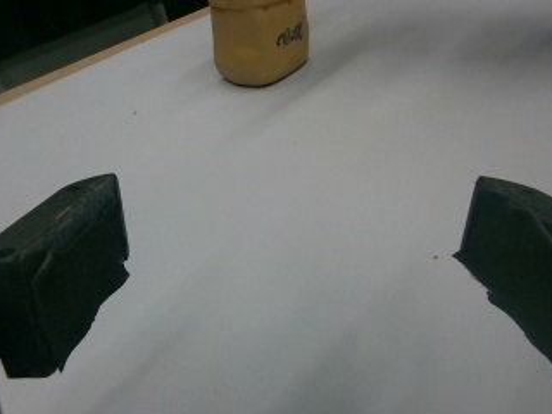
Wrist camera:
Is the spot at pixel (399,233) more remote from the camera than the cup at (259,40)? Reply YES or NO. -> NO
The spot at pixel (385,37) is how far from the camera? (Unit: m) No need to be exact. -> 0.36 m
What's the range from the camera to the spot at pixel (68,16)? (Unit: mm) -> 1525 mm
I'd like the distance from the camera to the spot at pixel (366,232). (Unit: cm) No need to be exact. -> 18 cm
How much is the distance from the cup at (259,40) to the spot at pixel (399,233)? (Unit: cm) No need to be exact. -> 19 cm
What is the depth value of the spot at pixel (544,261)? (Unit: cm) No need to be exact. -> 7 cm
